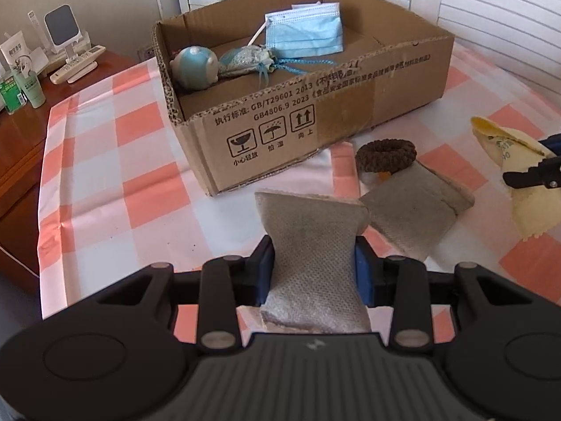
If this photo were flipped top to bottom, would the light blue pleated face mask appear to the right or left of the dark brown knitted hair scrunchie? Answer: Left.
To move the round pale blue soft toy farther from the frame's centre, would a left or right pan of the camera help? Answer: Right.
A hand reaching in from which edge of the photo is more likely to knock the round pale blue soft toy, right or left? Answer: Left.
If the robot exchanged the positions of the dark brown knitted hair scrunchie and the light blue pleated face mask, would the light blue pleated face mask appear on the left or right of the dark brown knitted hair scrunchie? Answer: Right.
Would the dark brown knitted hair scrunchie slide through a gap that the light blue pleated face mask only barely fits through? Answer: Yes.
